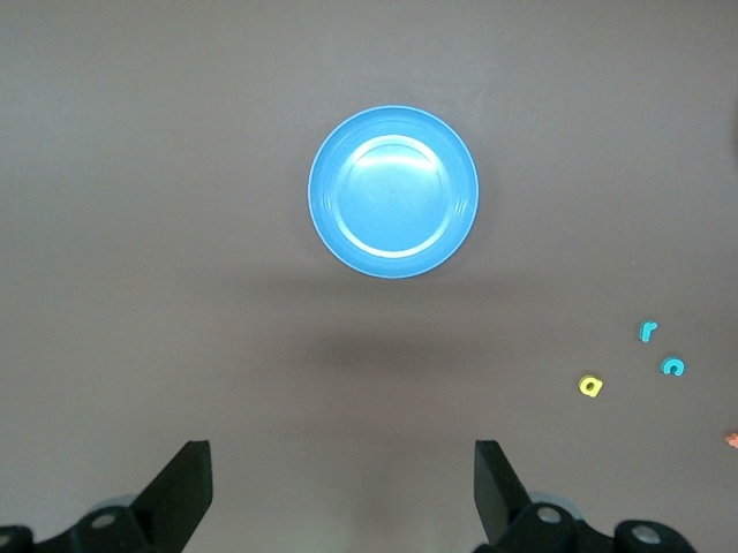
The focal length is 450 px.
How far is the blue plate at 393,189 from my fingertips? Answer in millimetres. Just the number.
413
